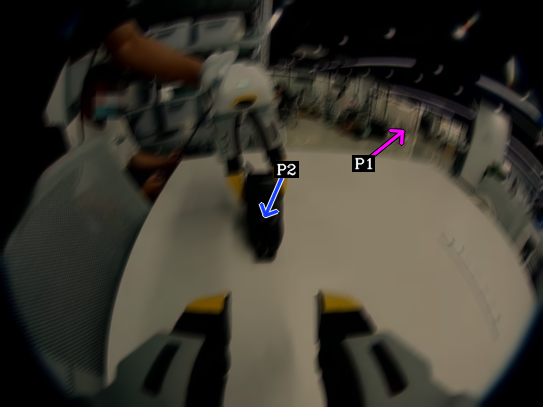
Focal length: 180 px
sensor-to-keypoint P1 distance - 158 in
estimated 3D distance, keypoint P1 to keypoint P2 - 232 in
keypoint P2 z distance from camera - 8 in
